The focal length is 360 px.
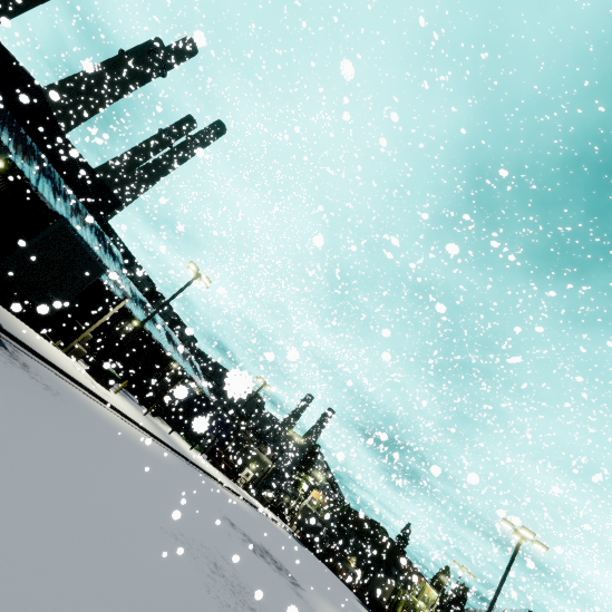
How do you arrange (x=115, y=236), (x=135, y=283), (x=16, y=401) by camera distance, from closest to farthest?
(x=16, y=401)
(x=115, y=236)
(x=135, y=283)

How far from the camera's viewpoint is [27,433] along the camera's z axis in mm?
7866

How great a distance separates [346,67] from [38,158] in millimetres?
27054

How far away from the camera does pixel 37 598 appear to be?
3991 millimetres

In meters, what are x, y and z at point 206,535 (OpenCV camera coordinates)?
(-3.60, 8.39, 12.49)

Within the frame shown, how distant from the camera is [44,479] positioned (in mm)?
6593

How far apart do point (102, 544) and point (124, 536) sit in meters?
1.12

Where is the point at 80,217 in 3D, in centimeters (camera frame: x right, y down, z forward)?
(-1554, -595, 2481)

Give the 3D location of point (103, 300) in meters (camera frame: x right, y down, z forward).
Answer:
(-21.22, -0.41, 37.16)

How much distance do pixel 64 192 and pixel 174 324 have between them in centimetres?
2711

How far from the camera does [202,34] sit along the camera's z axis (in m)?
3.16

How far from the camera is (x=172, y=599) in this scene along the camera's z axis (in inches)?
256

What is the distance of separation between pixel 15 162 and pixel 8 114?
5.78 meters

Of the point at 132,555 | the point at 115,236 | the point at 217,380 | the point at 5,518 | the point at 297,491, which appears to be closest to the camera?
the point at 5,518

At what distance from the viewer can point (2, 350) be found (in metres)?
12.3

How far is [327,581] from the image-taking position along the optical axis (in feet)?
107

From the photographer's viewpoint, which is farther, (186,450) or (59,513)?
(186,450)

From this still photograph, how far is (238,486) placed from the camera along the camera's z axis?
4250 centimetres

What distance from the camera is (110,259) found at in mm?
26623

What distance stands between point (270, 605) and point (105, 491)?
7008 mm

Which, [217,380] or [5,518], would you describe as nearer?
[5,518]

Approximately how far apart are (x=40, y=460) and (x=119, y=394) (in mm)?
23802

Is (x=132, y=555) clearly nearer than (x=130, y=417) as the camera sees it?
Yes
